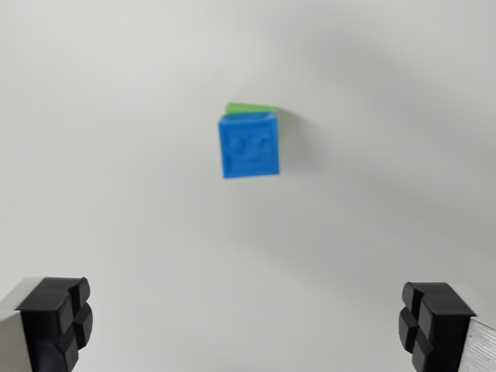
The breadth of the small blue plastic cube is about 5.2 centimeters.
The range from the camera to the small blue plastic cube is 36.2 centimeters.
